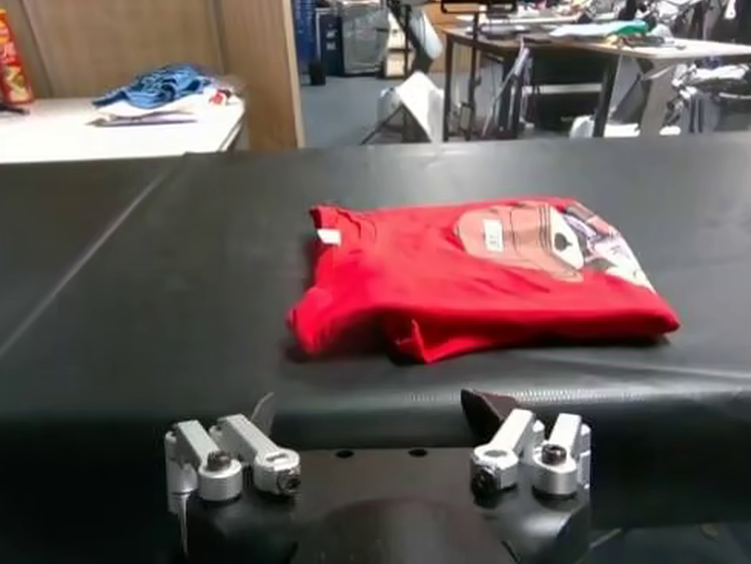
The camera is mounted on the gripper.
1. If I'm looking through this camera, how far away is the red shirt at x=475, y=275 in centimeters? Round it.
About 38 cm
2. What does the red shirt at x=475, y=275 measure lengthwise in centimeters? Round it.
About 26 cm
